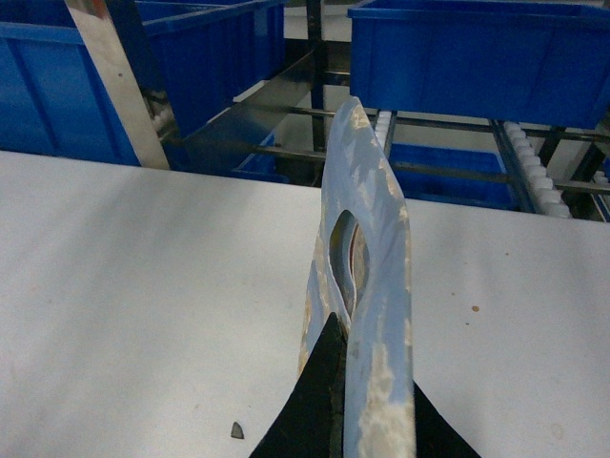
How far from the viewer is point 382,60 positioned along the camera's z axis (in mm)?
675

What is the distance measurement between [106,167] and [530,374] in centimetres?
45.0

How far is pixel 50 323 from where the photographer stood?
0.971 ft

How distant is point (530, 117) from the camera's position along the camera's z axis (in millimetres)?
676

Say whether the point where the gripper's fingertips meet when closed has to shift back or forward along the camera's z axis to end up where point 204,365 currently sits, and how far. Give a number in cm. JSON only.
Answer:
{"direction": "forward", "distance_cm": 16.6}

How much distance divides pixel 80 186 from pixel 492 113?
662 millimetres

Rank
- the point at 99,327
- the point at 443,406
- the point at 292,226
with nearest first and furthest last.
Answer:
the point at 443,406, the point at 99,327, the point at 292,226

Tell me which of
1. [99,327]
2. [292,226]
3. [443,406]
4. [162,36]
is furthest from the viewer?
[162,36]

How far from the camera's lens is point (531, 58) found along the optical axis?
0.618 metres

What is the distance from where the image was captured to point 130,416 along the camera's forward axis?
0.246m

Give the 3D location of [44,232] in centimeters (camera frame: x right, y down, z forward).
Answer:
(-26.0, -0.4, 36.8)

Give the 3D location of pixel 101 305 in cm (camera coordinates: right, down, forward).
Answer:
(-17.0, 5.6, 30.6)

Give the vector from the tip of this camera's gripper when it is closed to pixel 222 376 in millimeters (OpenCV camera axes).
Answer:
(-70, 73, 160)

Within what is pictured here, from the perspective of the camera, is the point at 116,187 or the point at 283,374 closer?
the point at 283,374

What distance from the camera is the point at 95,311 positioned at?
0.302 meters

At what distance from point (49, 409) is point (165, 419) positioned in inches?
3.17

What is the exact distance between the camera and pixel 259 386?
255mm

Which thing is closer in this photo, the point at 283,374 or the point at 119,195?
the point at 283,374

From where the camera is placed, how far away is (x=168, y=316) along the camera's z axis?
0.296 metres

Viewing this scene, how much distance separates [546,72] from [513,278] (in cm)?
49.7

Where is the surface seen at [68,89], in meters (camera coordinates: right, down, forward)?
(-0.296, -0.179, 0.459)

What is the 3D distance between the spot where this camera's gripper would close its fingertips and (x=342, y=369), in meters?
0.025

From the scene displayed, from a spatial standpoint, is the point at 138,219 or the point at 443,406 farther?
the point at 138,219

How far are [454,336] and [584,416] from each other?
86 millimetres

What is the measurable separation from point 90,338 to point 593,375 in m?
0.354

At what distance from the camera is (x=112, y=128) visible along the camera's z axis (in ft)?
1.584

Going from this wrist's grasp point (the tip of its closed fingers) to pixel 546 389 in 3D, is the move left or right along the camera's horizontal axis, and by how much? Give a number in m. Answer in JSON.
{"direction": "right", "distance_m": 0.142}
